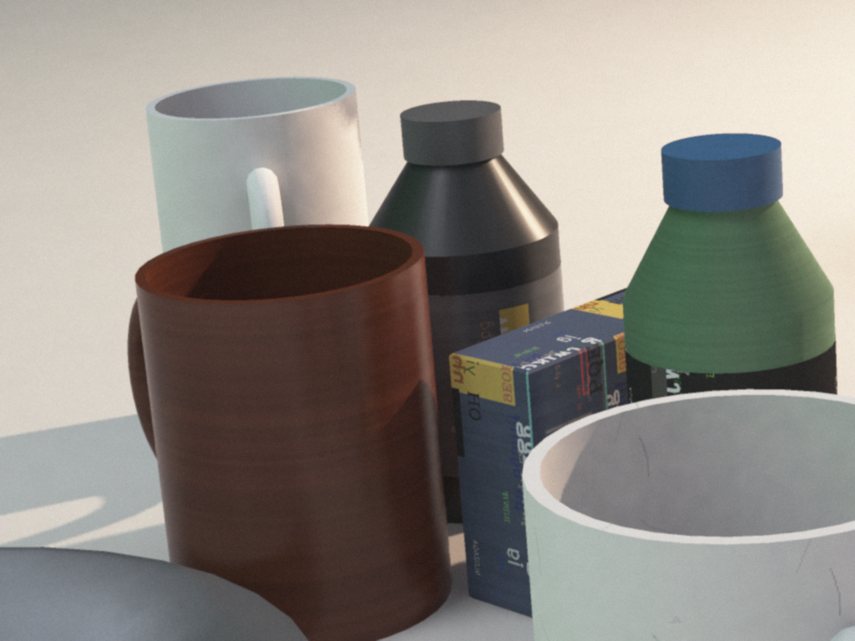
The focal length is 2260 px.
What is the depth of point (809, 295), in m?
0.557
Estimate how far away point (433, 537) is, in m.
0.610
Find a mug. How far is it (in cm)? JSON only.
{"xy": [298, 421], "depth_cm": 57.7}
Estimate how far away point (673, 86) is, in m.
1.282
